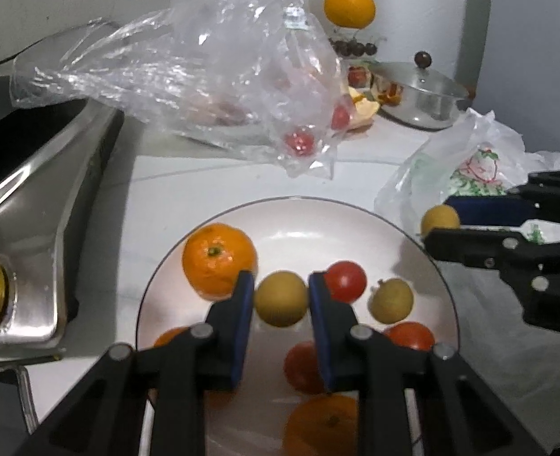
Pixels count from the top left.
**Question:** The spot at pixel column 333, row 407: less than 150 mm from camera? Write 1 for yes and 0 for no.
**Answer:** 1

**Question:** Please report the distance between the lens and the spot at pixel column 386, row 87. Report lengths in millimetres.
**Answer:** Roughly 333 mm.

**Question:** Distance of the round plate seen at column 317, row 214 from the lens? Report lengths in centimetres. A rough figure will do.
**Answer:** The depth is 19 cm.

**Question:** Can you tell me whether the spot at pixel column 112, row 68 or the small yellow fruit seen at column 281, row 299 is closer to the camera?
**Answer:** Closer: the small yellow fruit seen at column 281, row 299

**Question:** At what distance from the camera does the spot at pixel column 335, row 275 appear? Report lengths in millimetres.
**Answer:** Roughly 151 mm from the viewpoint.

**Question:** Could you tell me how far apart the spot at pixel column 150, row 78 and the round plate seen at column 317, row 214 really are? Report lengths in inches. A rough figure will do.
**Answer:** About 9 in.

